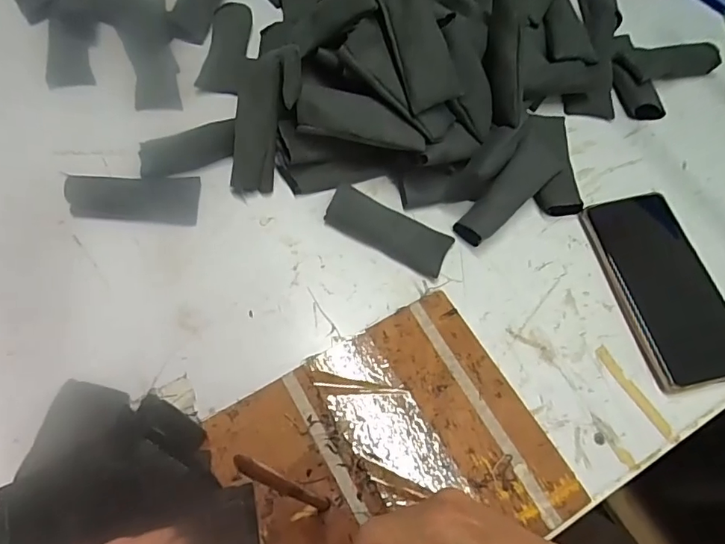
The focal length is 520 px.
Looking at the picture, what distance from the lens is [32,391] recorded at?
1.232 feet

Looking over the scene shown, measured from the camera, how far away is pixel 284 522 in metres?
0.329

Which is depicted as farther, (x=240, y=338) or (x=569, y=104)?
(x=569, y=104)

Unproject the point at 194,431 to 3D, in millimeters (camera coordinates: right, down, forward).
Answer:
(-114, 108, 348)

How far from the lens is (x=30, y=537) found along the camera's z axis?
0.324 metres

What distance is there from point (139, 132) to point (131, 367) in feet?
0.744

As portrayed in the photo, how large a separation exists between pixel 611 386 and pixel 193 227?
356 mm

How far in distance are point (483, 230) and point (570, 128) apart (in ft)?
0.527

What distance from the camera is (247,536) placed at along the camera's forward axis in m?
0.325

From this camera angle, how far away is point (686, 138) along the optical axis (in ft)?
1.581

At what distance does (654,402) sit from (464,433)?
0.483ft

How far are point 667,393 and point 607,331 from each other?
5.9cm

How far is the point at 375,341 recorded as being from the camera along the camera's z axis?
384 millimetres

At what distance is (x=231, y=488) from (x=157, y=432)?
6.1 cm

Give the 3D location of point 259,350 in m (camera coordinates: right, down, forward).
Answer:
(-0.078, 0.060, 0.390)

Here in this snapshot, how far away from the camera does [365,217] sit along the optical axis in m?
0.436

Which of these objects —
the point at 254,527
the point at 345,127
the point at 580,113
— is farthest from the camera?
the point at 580,113

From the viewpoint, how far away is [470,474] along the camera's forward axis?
0.345 m

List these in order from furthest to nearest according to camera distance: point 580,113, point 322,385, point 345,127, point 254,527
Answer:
point 580,113
point 345,127
point 322,385
point 254,527

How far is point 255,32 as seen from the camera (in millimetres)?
533

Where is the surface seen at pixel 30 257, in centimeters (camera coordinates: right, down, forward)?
(-27.3, -1.2, 42.4)

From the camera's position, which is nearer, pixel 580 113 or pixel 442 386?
pixel 442 386

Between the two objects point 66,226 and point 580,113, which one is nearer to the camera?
point 66,226
